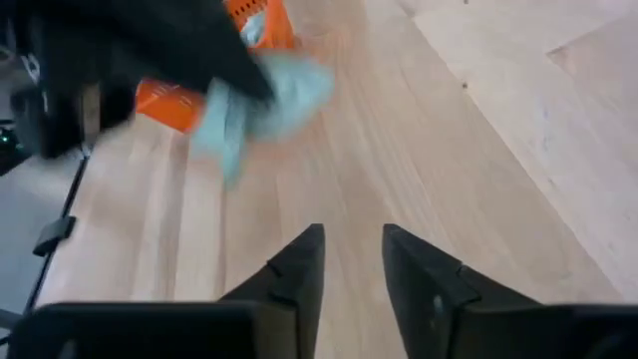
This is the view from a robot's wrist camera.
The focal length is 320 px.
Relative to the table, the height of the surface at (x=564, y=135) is 0.0 inches.
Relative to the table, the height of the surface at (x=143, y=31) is 5.2 inches.
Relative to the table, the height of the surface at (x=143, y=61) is 5.0 inches.
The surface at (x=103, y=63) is 5.2 inches above the table.
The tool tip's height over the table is 2.6 inches.
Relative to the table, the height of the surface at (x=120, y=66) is 5.0 inches.
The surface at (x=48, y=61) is 5.6 inches above the table.
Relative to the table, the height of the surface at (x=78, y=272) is 0.0 inches.
